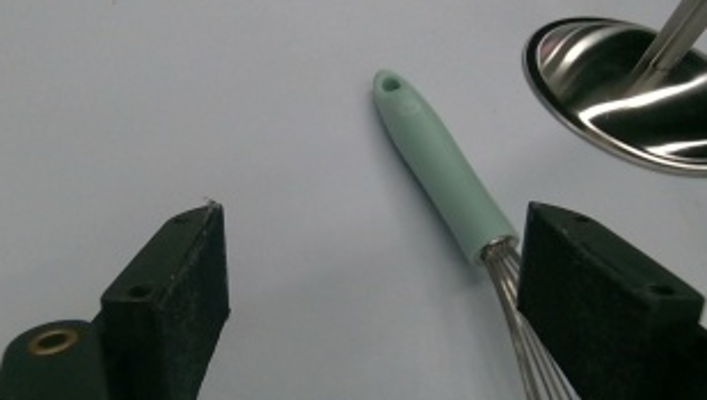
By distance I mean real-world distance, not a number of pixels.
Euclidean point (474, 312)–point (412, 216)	5.2 centimeters
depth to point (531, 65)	32.0 centimeters
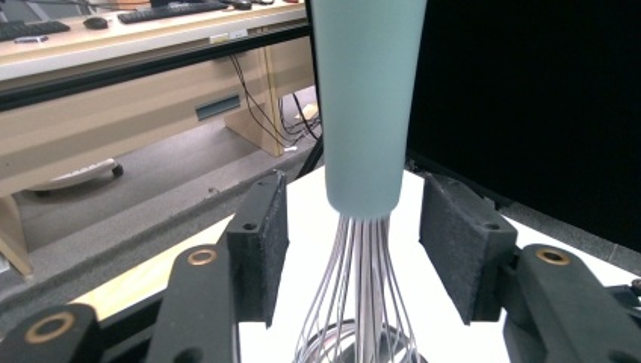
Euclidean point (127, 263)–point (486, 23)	144.3 centimeters
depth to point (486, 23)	78.5 centimeters
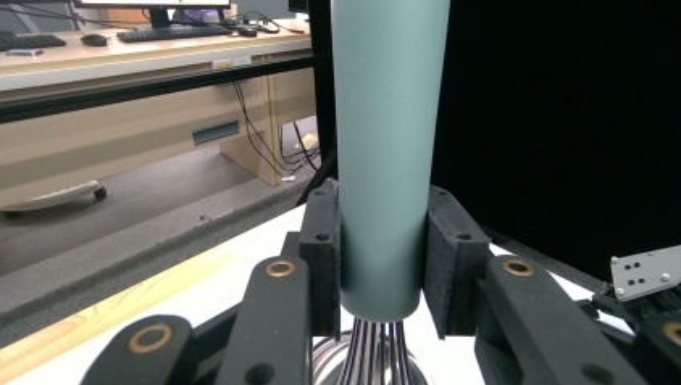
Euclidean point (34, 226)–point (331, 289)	203.7 centimeters
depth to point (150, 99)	131.2 centimeters
